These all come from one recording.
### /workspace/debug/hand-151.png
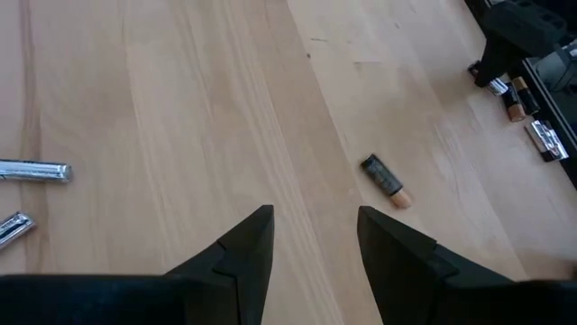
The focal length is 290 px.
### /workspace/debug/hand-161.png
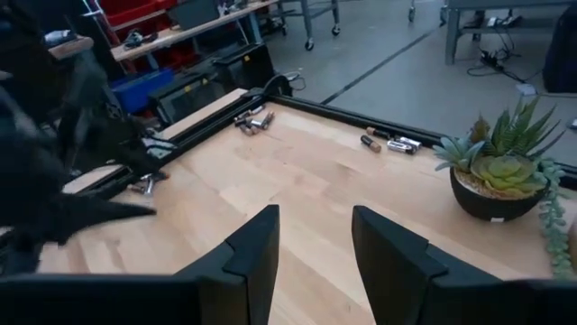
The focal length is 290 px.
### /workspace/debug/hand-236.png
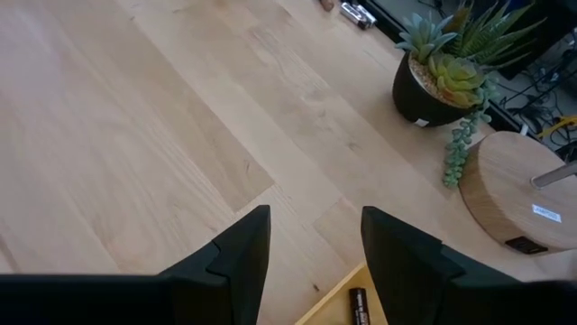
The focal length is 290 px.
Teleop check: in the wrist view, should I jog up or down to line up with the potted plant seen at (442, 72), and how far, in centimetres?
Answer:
Offset is 3.9 cm up.
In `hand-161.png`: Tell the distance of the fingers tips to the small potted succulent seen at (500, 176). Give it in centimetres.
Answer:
Estimated at 31.5 cm.
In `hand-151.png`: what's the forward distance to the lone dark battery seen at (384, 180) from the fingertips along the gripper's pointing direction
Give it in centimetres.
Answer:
11.1 cm ahead.
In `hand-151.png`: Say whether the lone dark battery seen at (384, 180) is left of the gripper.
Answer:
Nope
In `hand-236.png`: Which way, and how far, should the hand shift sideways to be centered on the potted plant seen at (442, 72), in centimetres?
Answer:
I'd say 14.4 cm right.
